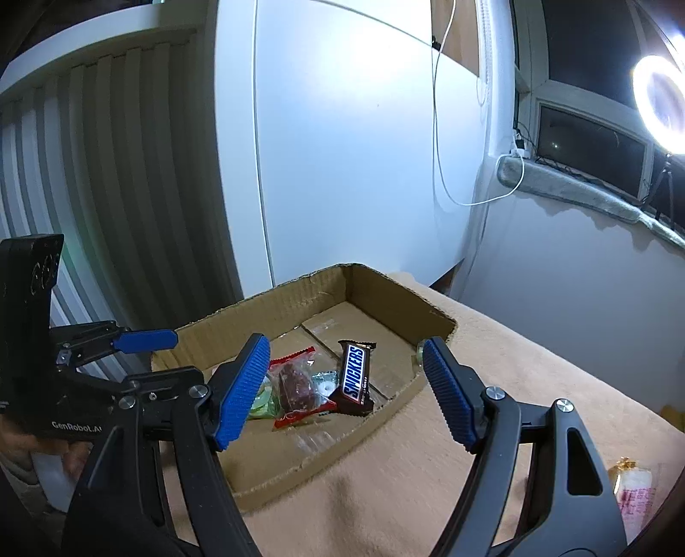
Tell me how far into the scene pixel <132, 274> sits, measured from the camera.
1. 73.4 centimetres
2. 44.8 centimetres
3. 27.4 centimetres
3. 27.4 centimetres
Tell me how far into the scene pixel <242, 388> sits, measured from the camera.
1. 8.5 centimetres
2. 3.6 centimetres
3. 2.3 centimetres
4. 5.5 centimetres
1. 8.5 centimetres
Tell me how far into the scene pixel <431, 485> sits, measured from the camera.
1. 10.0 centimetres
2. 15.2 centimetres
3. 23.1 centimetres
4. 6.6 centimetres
2. 15.2 centimetres
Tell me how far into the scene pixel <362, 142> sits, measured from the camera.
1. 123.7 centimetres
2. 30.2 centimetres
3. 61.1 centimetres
2. 30.2 centimetres
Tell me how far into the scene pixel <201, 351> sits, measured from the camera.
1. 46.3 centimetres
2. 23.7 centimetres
2. 23.7 centimetres
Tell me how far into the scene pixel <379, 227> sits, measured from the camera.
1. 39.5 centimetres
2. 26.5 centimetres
1. 39.5 centimetres
